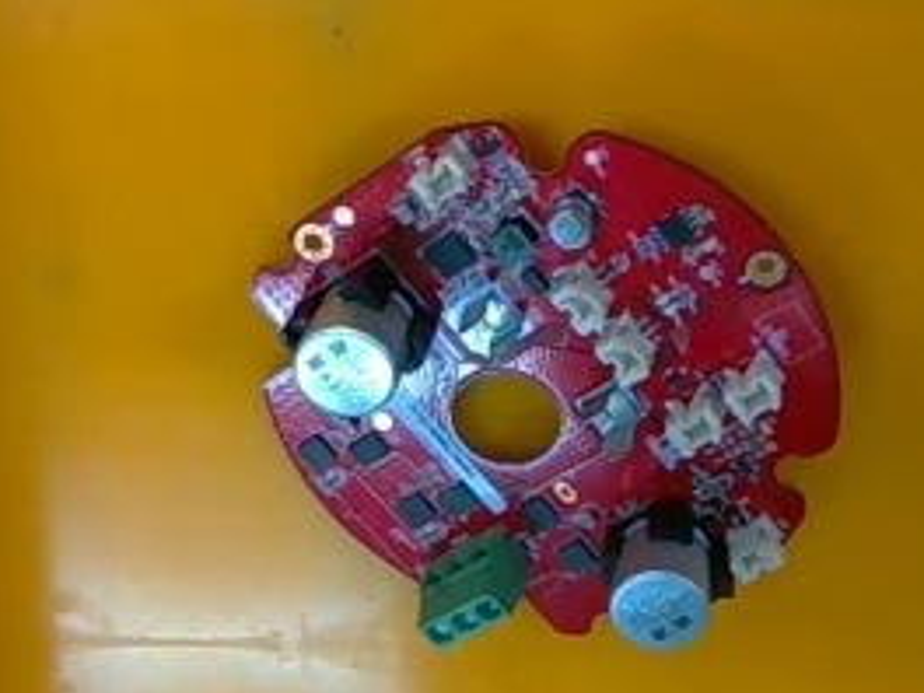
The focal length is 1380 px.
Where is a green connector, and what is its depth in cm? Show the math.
Location: (477, 582)
Edges: (422, 608), (524, 562)
Apparent size = √((524 - 422)² + (608 - 562)²) = 112 px
True size ≈ 1.8 cm
Distance = focal length × true size / apparent size = 1380 × 1.8 / 112 = 22.2 cm
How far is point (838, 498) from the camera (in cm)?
23.9
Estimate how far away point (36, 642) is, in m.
0.244
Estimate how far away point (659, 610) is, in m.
0.216
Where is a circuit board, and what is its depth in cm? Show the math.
Location: (656, 327)
Edges: (288, 265), (778, 461)
Apparent size = √((778 - 288)² + (461 - 265)²) = 528 px
True size ≈ 8.4 cm
Distance = focal length × true size / apparent size = 1380 × 8.4 / 528 = 22.0 cm
